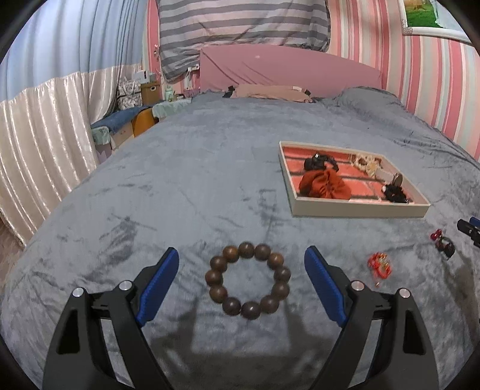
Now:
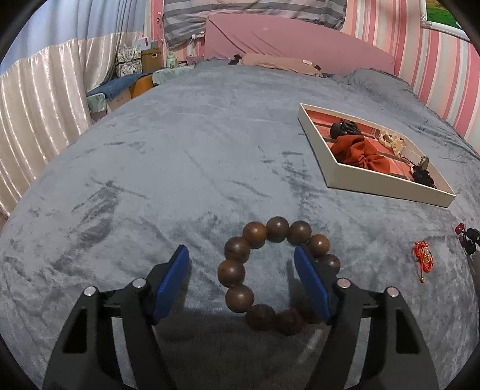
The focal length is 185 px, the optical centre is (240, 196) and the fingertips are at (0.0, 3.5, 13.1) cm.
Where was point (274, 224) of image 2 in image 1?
[243, 247]
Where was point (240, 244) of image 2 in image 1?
[220, 260]
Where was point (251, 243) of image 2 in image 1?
[228, 259]
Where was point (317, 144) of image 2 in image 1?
[287, 181]
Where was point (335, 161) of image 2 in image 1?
[295, 197]
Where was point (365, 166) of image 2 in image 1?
[326, 196]
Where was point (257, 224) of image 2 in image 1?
[231, 247]
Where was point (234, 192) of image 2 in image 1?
[219, 224]
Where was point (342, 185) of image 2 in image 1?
[304, 214]
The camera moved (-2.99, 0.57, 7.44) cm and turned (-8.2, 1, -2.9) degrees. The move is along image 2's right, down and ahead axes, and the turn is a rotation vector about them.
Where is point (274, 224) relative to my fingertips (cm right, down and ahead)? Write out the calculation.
Match in image 1: (243, 247)
Lens distortion: small
Corrected for the turn = (243, 247) rotated by (8.2, -1, 2.9) degrees = (238, 219)
Disparity in x = 238 − 274 = -36 px
Pixels from centre = 238 − 240 = -2 px
Depth = (focal length × move right − pixels from centre × move ahead) ÷ disparity = (185 × (-2.99) − (-2) × 7.44) ÷ (-36) = (-553.15 − (-14.88)) ÷ (-36) = -538.27 ÷ (-36) = 15.0 cm
Right of the camera = (x − centre x) × depth ÷ focal length = (274 − 240) × 15.0 ÷ 185 = 2.8 cm
Down from the camera = (y − centre y) × depth ÷ focal length = (224 − 196) × 15.0 ÷ 185 = 2.3 cm
From the fingertips = (right, down, depth) − fingertips = (2.8, 2.3, 15.0) − (0.0, 3.5, 13.1) = (2.8, -1.2, 1.9) cm
Would the fingertips close on that exact spot? no
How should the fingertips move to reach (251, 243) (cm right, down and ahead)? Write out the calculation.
Match in image 1: (228, 259)
Lens distortion: small
Corrected for the turn = (228, 259) rotated by (8.2, -1, 2.9) degrees = (223, 230)
Disparity in x = 223 − 251 = -28 px
Pixels from centre = 223 − 240 = -17 px
Depth = (focal length × move right − pixels from centre × move ahead) ÷ disparity = (185 × (-2.99) − (-17) × 7.44) ÷ (-28) = (-553.15 − (-126.48)) ÷ (-28) = -426.67 ÷ (-28) = 15.2 cm
Right of the camera = (x − centre x) × depth ÷ focal length = (251 − 240) × 15.2 ÷ 185 = 0.9 cm
Down from the camera = (y − centre y) × depth ÷ focal length = (243 − 196) × 15.2 ÷ 185 = 3.9 cm
From the fingertips = (right, down, depth) − fingertips = (0.9, 3.9, 15.2) − (0.0, 3.5, 13.1) = (0.9, 0.4, 2.1) cm
Would the fingertips close on that exact spot? no
